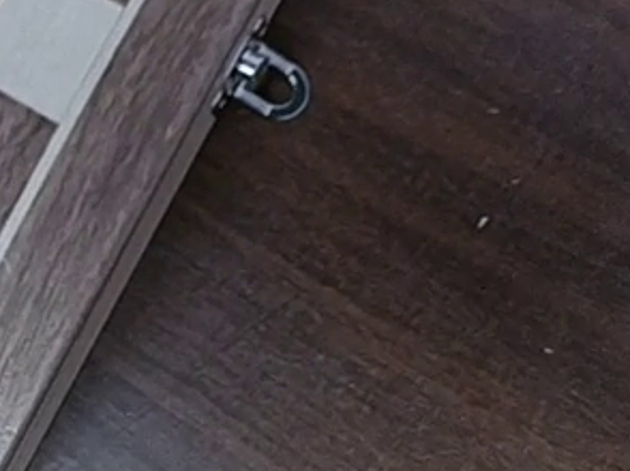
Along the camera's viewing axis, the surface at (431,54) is 0.180m out.
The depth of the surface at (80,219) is 0.153m.
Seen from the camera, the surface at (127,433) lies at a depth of 0.179m.
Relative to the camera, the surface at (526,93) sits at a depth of 0.180m.
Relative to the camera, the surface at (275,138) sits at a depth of 0.179m.
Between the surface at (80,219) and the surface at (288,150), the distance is 0.054m.
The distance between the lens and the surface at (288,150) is 0.179m.
